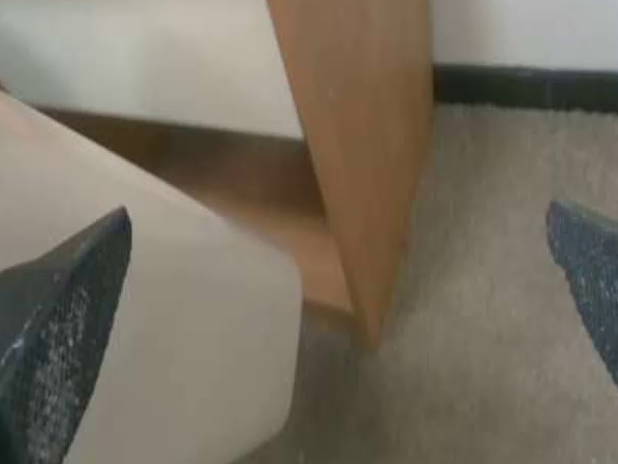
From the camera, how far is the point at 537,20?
0.644 m

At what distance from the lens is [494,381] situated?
560mm

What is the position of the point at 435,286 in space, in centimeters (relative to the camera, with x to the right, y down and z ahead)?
(15.6, 5.0, 62.9)

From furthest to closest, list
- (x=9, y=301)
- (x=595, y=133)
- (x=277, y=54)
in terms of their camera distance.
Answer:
1. (x=595, y=133)
2. (x=277, y=54)
3. (x=9, y=301)

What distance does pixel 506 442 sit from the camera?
530 millimetres

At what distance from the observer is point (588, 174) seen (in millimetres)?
644

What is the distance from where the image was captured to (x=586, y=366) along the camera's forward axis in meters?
0.542

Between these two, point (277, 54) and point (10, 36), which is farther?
point (10, 36)

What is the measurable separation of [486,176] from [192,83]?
0.429 metres

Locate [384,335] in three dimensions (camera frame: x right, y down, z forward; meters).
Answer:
(0.091, 0.094, 0.617)

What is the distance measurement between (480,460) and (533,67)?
403mm

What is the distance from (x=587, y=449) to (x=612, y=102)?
0.354 metres

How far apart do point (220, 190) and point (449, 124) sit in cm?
34.2

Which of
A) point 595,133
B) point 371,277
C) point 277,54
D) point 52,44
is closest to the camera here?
point 277,54

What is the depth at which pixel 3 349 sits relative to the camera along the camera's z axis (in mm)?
74

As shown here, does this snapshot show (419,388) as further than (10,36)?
Yes

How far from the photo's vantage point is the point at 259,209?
26.88 inches

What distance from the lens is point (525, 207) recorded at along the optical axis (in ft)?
2.120

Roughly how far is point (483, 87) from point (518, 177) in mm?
119

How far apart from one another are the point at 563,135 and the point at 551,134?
0.050 feet

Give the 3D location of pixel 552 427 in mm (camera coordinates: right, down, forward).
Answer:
(250, 151, 526)

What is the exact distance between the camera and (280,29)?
344 mm

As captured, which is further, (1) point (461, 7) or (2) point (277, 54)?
(1) point (461, 7)
